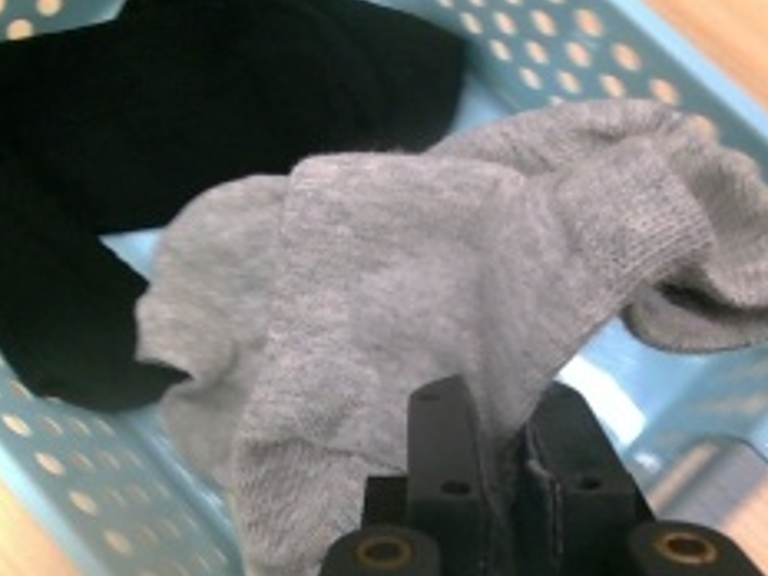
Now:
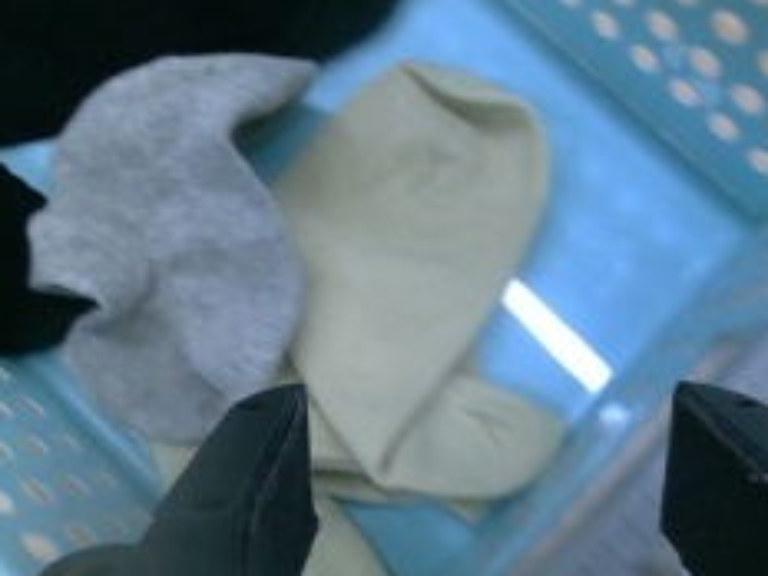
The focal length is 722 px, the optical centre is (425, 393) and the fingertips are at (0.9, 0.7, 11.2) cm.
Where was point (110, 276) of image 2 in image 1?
[202, 354]
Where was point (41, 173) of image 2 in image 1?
[145, 260]
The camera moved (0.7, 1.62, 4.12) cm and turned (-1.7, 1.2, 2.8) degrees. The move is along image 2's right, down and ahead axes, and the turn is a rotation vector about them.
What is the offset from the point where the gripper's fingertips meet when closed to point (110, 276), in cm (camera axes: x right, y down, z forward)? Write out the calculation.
In image 1: (202, 354)
Lens distortion: small
Corrected for the turn = (202, 354) rotated by (1.7, -1.2, -2.8) degrees = (183, 344)
Shift in x = 183 - 110 = 73 px
Pixels from centre = 183 - 425 = -242 px
Depth = (focal length * move right - pixels from centre * move ahead) / shift = (722 * 0.7 - (-242) * 4.12) / 73 = (505.4 - (-997.04)) / 73 = 1502.44 / 73 = 20.6 cm
Right of the camera = (x - centre x) * depth / focal length = (110 - 425) * 20.6 / 722 = -9.0 cm
Down from the camera = (y - centre y) * depth / focal length = (276 - 393) * 20.6 / 722 = -3.3 cm
Offset = (right, down, depth) - fingertips = (-9.0, -3.3, 20.6) - (0.9, 0.7, 11.2) = (-9.9, -4.0, 9.4) cm
Between the fingers? no
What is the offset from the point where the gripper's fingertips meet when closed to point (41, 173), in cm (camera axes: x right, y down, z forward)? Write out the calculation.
In image 1: (145, 260)
Lens distortion: small
Corrected for the turn = (145, 260) rotated by (1.7, -1.2, -2.8) degrees = (119, 251)
Shift in x = 119 - 41 = 78 px
Pixels from centre = 119 - 425 = -306 px
Depth = (focal length * move right - pixels from centre * move ahead) / shift = (722 * 0.7 - (-306) * 4.12) / 78 = (505.4 - (-1260.72)) / 78 = 1766.12 / 78 = 22.6 cm
Right of the camera = (x - centre x) * depth / focal length = (41 - 425) * 22.6 / 722 = -12.0 cm
Down from the camera = (y - centre y) * depth / focal length = (173 - 393) * 22.6 / 722 = -6.9 cm
Offset = (right, down, depth) - fingertips = (-12.0, -6.9, 22.6) - (0.9, 0.7, 11.2) = (-12.9, -7.6, 11.4) cm
Between the fingers? no
